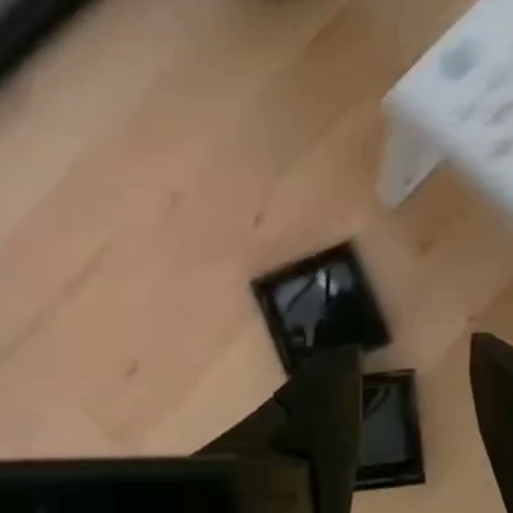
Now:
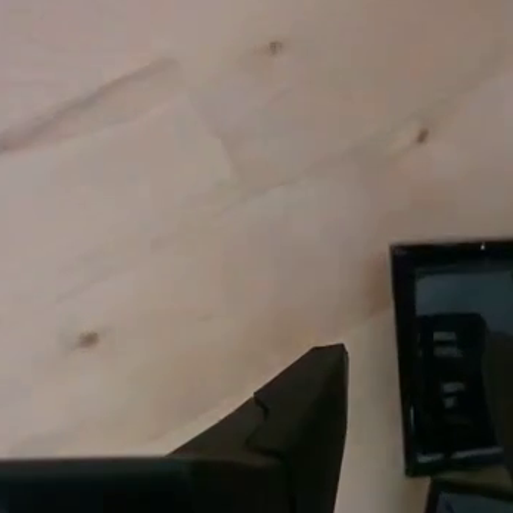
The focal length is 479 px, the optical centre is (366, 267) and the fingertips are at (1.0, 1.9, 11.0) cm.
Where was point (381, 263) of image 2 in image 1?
[249, 290]
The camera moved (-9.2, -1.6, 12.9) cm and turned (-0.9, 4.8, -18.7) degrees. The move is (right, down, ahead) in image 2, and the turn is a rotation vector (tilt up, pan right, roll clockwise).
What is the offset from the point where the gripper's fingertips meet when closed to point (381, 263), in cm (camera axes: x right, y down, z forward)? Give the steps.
Same point in image 1: (249, 290)
Lens distortion: small
Corrected for the turn = (249, 290) rotated by (0.9, -4.8, 18.7) degrees = (206, 237)
Disparity in x = 206 − 381 = -175 px
Pixels from centre = 206 − 366 = -160 px
Depth = (focal length × move right − pixels from centre × move ahead) / disparity = (479 × (-9.2) − (-160) × 12.9) / (-175) = (-4406.8 − (-2064)) / (-175) = -2342.8 / (-175) = 13.4 cm
Right of the camera = (x − centre x) × depth / focal length = (381 − 366) × 13.4 / 479 = 0.4 cm
Down from the camera = (y − centre y) × depth / focal length = (263 − 267) × 13.4 / 479 = -0.1 cm
From the fingertips = (right, down, depth) − fingertips = (0.4, -0.1, 13.4) − (1.0, 1.9, 11.0) = (-0.6, -2.0, 2.4) cm
Between the fingers? no
